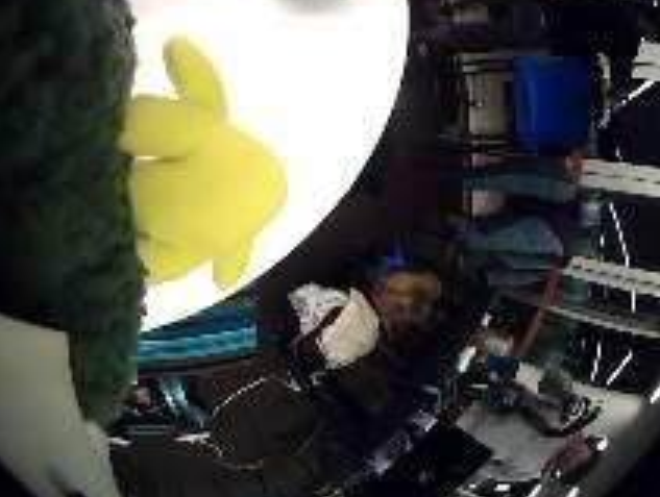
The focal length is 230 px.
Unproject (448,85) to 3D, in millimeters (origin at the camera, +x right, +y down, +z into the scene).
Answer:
(1032, -1264, 1467)

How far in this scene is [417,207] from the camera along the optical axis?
5.338ft

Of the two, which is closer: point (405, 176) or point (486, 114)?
point (405, 176)

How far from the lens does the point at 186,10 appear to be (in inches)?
5.13

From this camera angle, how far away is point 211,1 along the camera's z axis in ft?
0.45

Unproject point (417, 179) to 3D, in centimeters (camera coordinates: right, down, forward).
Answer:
(62.5, -45.5, 152.5)

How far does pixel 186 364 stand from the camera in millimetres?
361

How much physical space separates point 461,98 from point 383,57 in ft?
6.41

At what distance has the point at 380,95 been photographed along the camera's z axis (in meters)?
0.31

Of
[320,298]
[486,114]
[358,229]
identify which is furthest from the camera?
[486,114]

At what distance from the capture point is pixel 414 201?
157.9cm

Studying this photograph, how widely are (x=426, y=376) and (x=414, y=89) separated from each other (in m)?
1.58

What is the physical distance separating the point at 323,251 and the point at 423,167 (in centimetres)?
95.2

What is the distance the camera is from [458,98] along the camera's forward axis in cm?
159.0

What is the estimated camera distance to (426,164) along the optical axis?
1.52m

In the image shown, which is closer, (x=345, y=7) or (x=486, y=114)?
(x=345, y=7)

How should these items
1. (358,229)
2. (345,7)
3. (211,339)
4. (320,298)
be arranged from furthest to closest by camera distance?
(358,229)
(320,298)
(211,339)
(345,7)

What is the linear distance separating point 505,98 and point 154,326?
8.592 feet

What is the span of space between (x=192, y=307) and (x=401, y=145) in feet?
4.67

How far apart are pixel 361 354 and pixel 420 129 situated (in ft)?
4.80

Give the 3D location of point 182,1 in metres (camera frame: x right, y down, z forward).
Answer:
(-0.165, -0.254, 0.122)

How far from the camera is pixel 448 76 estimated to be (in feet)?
4.62
